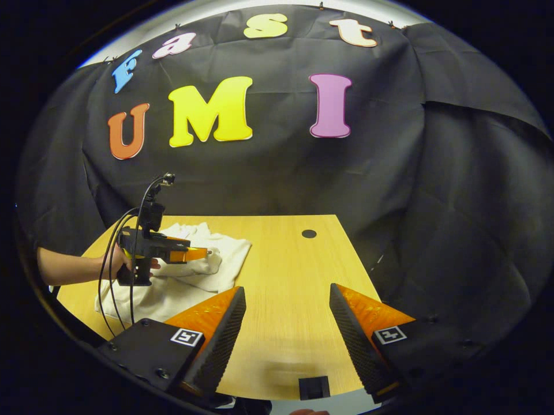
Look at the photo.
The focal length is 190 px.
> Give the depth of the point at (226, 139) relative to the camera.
That's 62.0 cm.
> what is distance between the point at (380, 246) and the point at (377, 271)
Around 20.0 cm.
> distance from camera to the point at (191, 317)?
Approximately 8.8 cm.
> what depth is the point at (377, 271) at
Roughly 90.6 cm.
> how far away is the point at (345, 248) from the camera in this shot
Maybe 55.5 cm.
